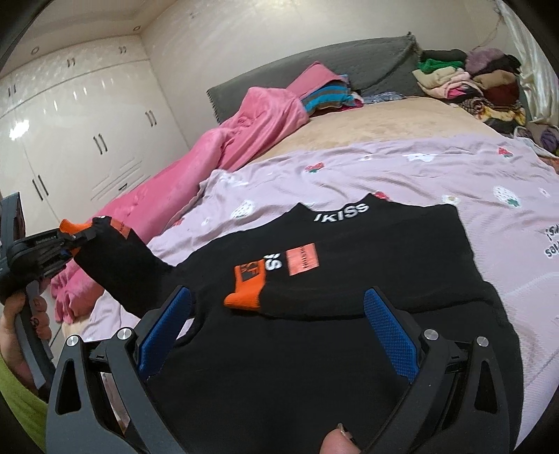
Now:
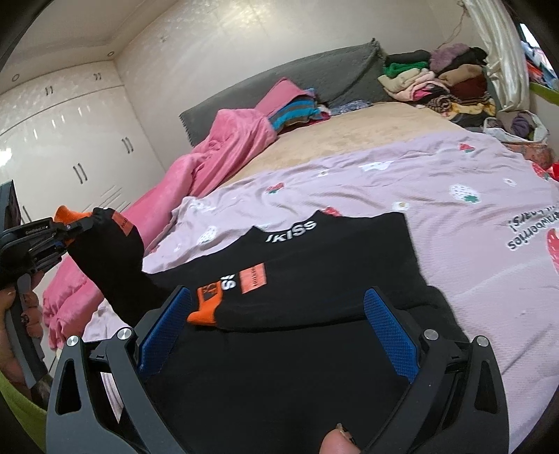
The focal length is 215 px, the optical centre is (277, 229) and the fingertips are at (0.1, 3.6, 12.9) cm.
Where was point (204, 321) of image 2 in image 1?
[245, 304]
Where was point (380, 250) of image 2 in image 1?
[438, 241]
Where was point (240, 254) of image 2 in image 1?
[285, 232]
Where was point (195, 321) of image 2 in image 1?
[233, 304]
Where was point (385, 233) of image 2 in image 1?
[440, 224]
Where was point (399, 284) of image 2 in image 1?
[454, 278]
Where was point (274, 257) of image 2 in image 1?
[325, 238]
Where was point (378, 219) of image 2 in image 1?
[432, 209]
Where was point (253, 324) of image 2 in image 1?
[304, 311]
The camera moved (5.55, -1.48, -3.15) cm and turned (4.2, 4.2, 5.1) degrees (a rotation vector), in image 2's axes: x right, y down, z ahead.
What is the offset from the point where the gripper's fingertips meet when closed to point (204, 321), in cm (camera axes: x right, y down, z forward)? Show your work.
Same point in image 1: (245, 304)
Lens distortion: too large to triangulate
Estimated depth ≈ 27.4 cm
Right of the camera ≈ -10.4 cm
Down from the camera ≈ 13.1 cm
From the fingertips = (right, down, depth) − fingertips = (-10.4, 13.1, 27.4) − (0.1, 3.6, 12.9) = (-10.5, 9.5, 14.5) cm
Would closing now pinch that exact spot? no
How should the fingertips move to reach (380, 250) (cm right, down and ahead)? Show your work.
Same point in image 1: (438, 241)
Lens distortion: too large to triangulate
Estimated depth ≈ 27.0 cm
Right of the camera ≈ 14.2 cm
Down from the camera ≈ 2.9 cm
From the fingertips = (right, down, depth) − fingertips = (14.2, 2.9, 27.0) − (0.1, 3.6, 12.9) = (14.1, -0.7, 14.1) cm
Would closing now pinch that exact spot? no
